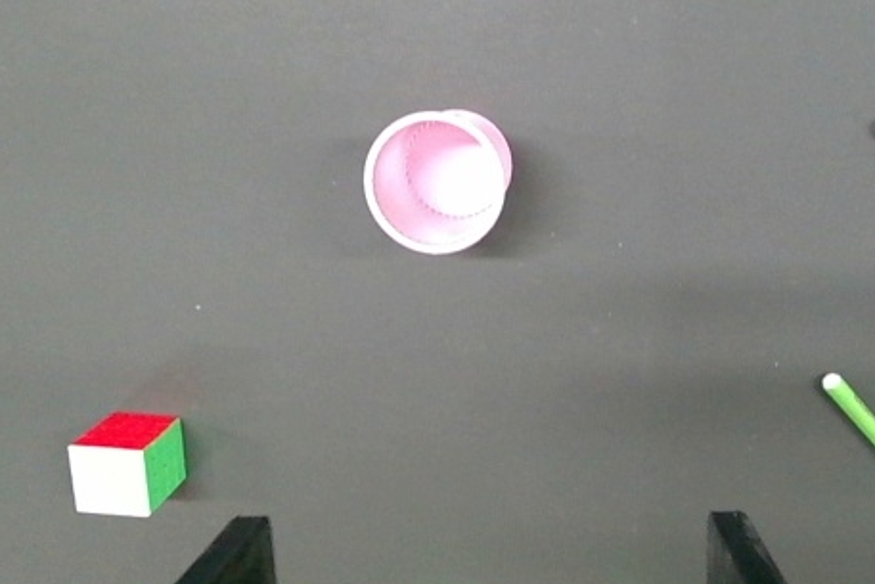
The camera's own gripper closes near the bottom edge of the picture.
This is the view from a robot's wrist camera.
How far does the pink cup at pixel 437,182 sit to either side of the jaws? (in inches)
Left: 2.6 in.

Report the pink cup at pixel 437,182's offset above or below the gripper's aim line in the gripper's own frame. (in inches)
Up: 4.0 in.

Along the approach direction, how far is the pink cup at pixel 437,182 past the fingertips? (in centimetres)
39.6 cm.

